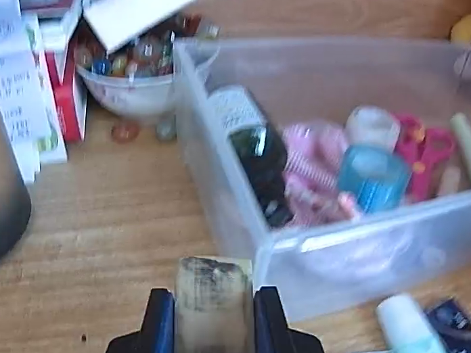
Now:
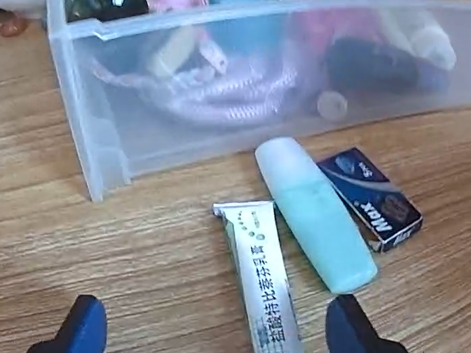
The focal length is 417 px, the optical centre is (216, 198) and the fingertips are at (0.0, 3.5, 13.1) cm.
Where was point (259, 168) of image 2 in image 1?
[379, 321]
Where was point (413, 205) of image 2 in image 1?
out of view
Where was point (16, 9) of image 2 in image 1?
[129, 116]
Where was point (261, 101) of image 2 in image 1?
[383, 260]
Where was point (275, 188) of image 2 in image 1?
[396, 343]
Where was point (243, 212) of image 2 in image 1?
out of view
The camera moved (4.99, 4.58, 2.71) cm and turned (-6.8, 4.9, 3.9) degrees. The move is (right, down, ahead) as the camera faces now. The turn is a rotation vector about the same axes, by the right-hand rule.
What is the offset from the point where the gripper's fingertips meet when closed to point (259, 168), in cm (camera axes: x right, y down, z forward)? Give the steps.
In image 1: (379, 321)
Lens distortion: too large to triangulate
Estimated depth ≈ 17.4 cm
Right of the camera = (x - centre x) · depth / focal length = (259 - 216) · 17.4 / 417 = 1.8 cm
Down from the camera = (y - centre y) · depth / focal length = (168 - 198) · 17.4 / 417 = -1.3 cm
From the fingertips = (right, down, depth) - fingertips = (1.8, -1.3, 17.4) - (0.0, 3.5, 13.1) = (1.8, -4.8, 4.3) cm
Between the fingers? no
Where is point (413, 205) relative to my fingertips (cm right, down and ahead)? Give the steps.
In image 1: out of view, so can't triangulate
Estimated depth ≈ 16.3 cm
Right of the camera ≈ 8.3 cm
Down from the camera ≈ 0.3 cm
From the fingertips = (right, down, depth) - fingertips = (8.3, 0.3, 16.3) - (0.0, 3.5, 13.1) = (8.3, -3.2, 3.2) cm
Between the fingers? no
